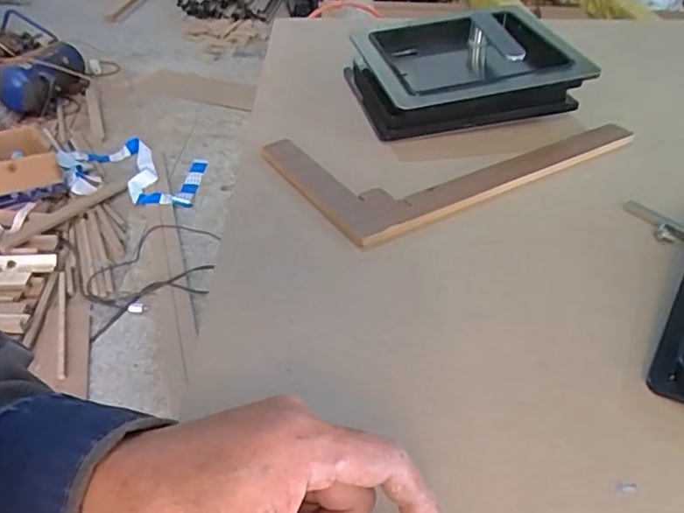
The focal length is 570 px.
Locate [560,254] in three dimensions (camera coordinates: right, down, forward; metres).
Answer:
(0.172, -0.002, 0.449)

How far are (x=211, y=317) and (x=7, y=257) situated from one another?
6.454 feet

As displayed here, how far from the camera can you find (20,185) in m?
2.312

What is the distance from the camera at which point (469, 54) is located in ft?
2.264

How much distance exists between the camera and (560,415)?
331 mm

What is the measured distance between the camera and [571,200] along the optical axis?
1.670 feet

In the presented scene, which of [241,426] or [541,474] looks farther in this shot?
[541,474]

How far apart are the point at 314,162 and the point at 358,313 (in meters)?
0.192

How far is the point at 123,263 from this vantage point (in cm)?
216.7

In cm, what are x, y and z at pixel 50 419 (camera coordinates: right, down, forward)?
(-14.0, 7.8, 27.3)

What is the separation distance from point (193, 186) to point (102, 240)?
54.7 cm

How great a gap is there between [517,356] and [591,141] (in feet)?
1.014

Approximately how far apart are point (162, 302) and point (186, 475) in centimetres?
185.2

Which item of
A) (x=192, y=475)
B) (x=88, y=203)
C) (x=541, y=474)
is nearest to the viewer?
(x=192, y=475)

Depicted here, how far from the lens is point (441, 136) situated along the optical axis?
0.590 metres

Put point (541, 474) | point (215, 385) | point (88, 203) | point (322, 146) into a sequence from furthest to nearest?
point (88, 203), point (322, 146), point (215, 385), point (541, 474)

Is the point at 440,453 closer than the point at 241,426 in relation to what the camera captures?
No

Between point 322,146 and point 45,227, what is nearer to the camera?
point 322,146

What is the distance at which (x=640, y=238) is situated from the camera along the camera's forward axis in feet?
1.519

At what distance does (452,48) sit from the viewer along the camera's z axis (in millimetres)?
697

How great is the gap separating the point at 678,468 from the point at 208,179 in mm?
2619

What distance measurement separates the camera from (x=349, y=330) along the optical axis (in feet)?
1.261

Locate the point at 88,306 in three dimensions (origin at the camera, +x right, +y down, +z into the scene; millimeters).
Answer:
(-866, 172, 1948)
